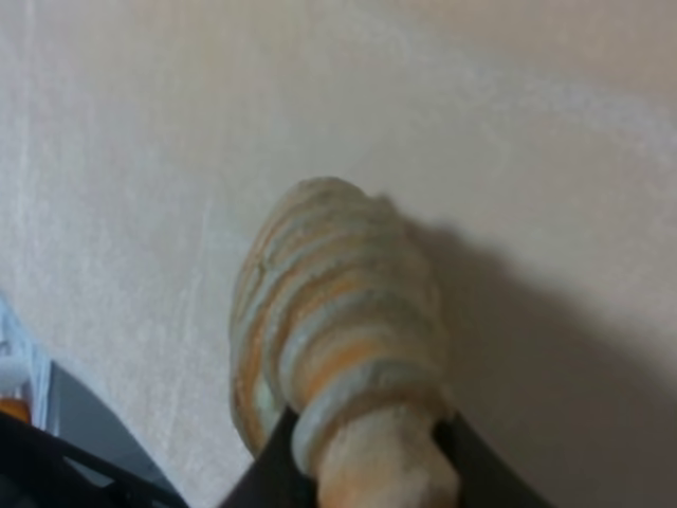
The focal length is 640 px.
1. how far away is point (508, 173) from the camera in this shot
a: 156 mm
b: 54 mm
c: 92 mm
a: 156 mm
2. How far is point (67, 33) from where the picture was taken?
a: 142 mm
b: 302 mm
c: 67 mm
b: 302 mm
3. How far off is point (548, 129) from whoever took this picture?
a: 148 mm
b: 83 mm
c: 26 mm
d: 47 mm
a: 148 mm
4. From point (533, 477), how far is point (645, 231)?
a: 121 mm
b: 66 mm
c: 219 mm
b: 66 mm
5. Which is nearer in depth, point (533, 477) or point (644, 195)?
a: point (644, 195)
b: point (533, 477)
a: point (644, 195)
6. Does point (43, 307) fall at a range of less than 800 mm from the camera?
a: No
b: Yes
b: Yes
